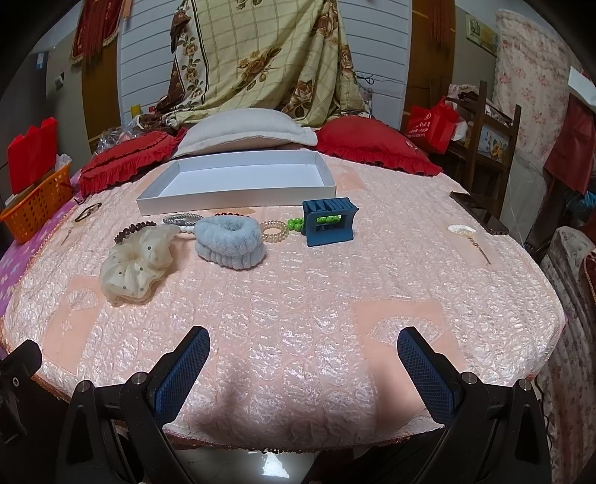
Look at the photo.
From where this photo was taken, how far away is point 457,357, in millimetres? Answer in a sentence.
From where the picture was taken, point 457,357 is about 166 mm away.

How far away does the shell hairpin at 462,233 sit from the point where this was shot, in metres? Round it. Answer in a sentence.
Along the camera's viewing axis, the shell hairpin at 462,233 is 0.32 m out.

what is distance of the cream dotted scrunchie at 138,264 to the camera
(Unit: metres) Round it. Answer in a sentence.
The depth of the cream dotted scrunchie at 138,264 is 0.20 m.

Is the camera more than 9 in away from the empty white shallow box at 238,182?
Yes.

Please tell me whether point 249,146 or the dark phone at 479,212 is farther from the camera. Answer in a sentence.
Between the dark phone at 479,212 and point 249,146, the one that lies farther from the camera is point 249,146.

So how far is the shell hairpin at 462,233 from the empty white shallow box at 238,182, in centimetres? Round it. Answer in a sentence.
The direct distance between the shell hairpin at 462,233 and the empty white shallow box at 238,182 works out to 42 cm.

